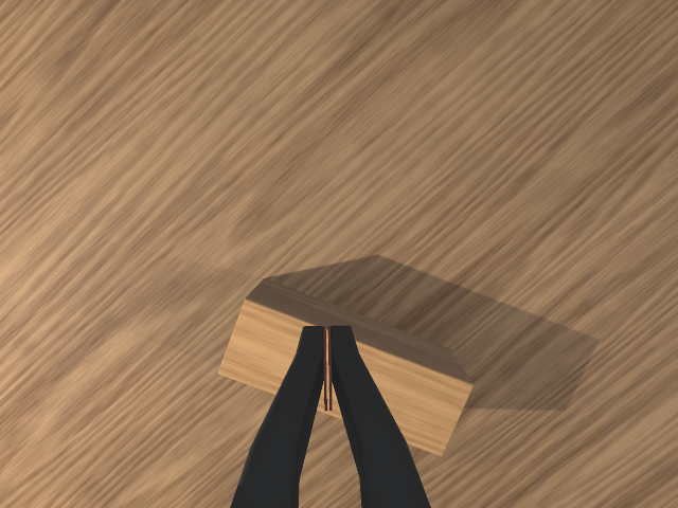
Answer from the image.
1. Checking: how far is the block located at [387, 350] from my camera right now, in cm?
About 27.3 cm.
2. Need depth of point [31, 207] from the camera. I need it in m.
About 0.327 m.
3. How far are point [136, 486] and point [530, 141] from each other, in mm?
About 379 mm.
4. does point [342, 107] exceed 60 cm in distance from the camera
No.
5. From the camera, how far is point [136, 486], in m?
About 0.353 m.
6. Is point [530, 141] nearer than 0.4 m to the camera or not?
Yes.
